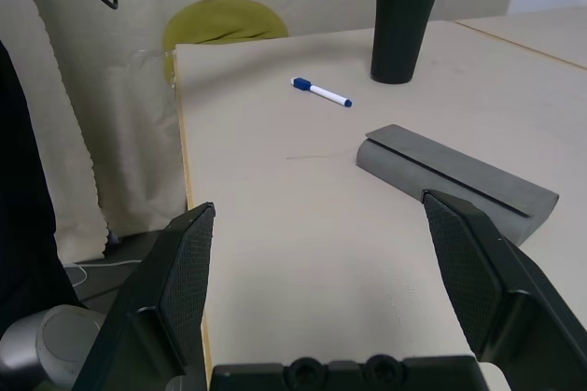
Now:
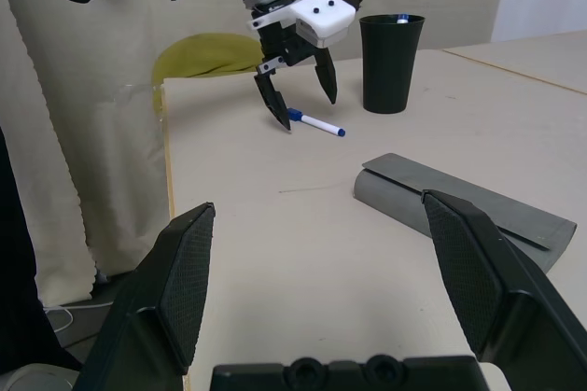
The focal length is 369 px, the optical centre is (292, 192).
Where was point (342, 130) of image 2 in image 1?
[348, 100]
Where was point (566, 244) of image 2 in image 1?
[547, 212]
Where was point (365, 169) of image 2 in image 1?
[368, 139]
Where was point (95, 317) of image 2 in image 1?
[108, 275]
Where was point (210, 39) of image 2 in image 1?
[221, 4]
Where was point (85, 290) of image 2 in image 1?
[98, 250]
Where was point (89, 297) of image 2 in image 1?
[101, 256]
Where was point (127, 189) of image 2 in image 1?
[137, 154]
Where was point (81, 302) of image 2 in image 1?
[94, 261]
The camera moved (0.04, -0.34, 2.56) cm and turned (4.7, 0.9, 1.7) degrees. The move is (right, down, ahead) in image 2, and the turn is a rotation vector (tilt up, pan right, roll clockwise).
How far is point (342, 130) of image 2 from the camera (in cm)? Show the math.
Match in image 1: (348, 100)
Lens distortion: small
Without the rotation = (348, 100) rotated by (-4.7, -0.9, -1.7) degrees = (339, 130)
Disparity in x = 339 − 342 = -3 px, too small to triangulate
Depth by eye ≈ 45.9 cm
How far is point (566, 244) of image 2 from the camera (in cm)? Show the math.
Match in image 1: (547, 212)
Lens distortion: small
Without the rotation = (547, 212) rotated by (-4.7, -0.9, -1.7) degrees = (541, 235)
Disparity in x = 541 − 566 = -25 px
Pixels from centre = 541 − 292 = 249 px
Depth = (focal length × move right − pixels from centre × move ahead) ÷ disparity = (369 × 0.04 − 249 × 2.56) ÷ (-25) = (14.76 − 637.44) ÷ (-25) = -622.68 ÷ (-25) = 24.9 cm
